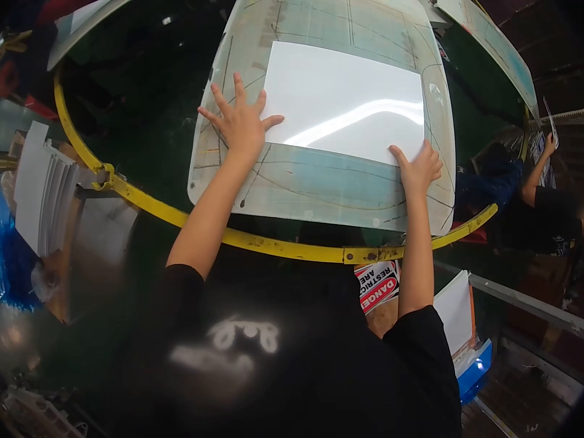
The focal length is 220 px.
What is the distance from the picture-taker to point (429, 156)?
378mm

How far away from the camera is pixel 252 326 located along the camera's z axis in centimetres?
22.9

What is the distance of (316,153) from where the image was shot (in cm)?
40.2

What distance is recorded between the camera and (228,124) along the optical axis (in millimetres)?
339

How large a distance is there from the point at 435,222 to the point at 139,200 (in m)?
0.76

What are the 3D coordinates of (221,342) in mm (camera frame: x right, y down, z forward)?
(-69, 124, 192)

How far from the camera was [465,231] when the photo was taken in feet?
2.06

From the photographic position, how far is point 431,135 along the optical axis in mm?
429

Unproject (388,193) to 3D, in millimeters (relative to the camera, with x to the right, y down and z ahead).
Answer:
(206, -55, 444)

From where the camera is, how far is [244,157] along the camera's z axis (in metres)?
0.33

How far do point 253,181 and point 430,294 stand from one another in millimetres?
387

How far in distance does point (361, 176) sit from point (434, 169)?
159 millimetres

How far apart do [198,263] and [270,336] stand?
6.00 inches

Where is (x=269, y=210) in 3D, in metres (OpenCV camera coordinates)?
(-0.040, -0.015, 0.400)

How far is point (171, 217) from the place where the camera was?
51.4 cm

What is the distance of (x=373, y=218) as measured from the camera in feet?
1.47
